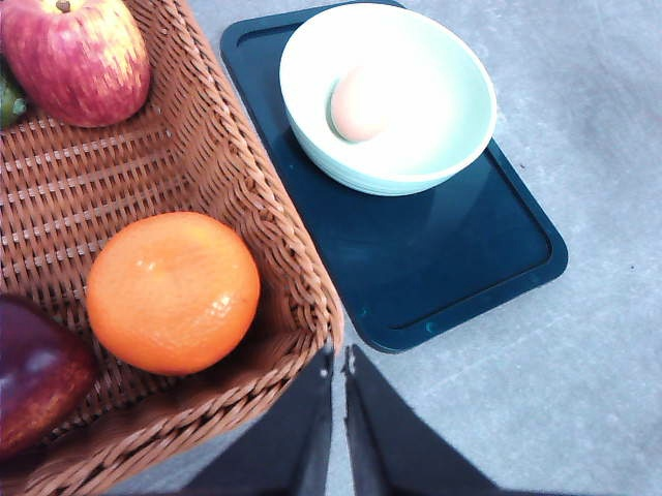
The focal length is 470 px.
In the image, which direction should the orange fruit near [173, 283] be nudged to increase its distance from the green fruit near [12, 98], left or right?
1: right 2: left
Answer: 1
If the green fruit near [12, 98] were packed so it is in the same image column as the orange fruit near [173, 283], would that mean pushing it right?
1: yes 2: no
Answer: 1
